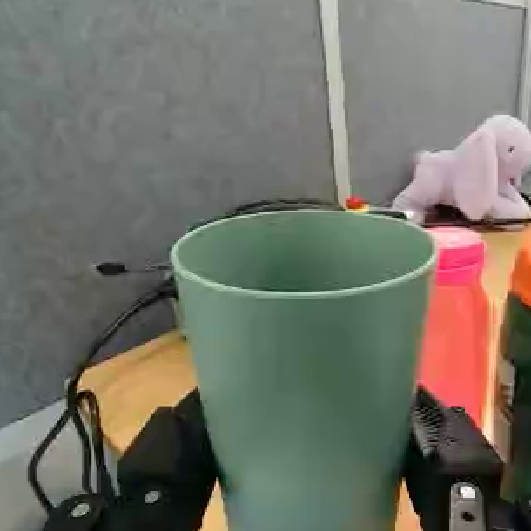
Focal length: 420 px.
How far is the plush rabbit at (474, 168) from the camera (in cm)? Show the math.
Physical size: about 21.9 cm
Endpoints: (413, 168), (530, 168)
Apparent size = 530 - 413 = 117 px
Depth = focal length * physical size / apparent size = 420 * 21.9 / 117 = 78.6 cm
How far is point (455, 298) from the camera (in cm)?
26.7
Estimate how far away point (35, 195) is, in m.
0.454
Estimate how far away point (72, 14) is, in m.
0.439
